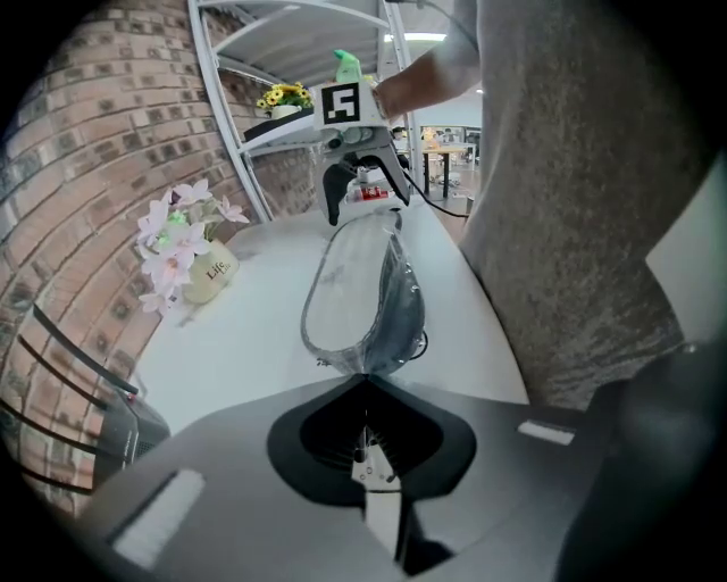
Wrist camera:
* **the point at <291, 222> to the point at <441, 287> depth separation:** 24.7 centimeters
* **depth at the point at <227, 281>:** 28.0 centimeters
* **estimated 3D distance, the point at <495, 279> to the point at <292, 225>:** 44.7 centimeters
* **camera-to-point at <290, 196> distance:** 87.1 centimeters
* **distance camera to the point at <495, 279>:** 15.1 centimeters
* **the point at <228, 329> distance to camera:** 20.1 centimeters
